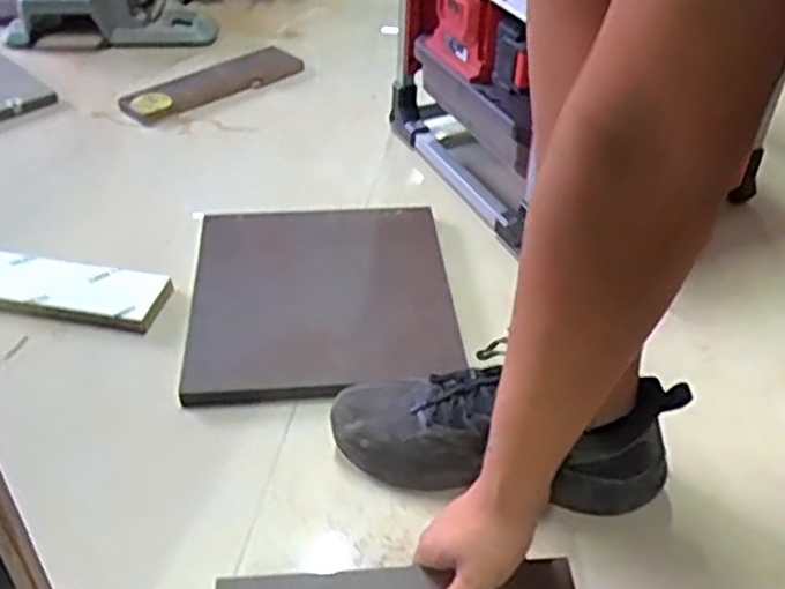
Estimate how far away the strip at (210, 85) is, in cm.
133.1
